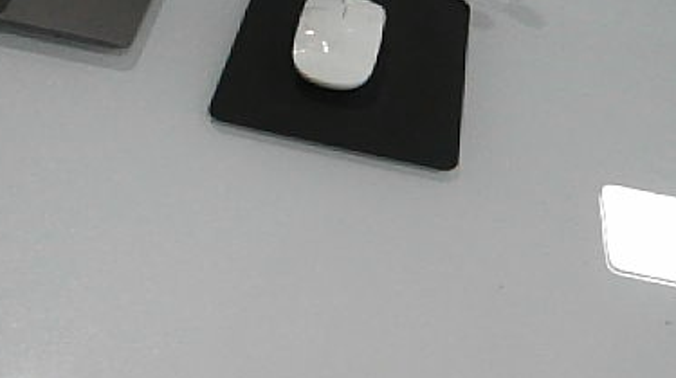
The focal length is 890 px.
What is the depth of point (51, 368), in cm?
43.0
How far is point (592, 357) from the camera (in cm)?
48.8
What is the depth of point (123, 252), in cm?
48.3
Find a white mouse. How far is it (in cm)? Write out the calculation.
Position in the image: (341, 26)
Edges: (295, 30), (377, 51)
Size in pixels = √((377 − 295)² + (51 − 30)²) = 85 px
True size ≈ 5.8 cm
Depth = focal length × true size ÷ size in pixels = 890 × 5.8 ÷ 85 = 60.7 cm
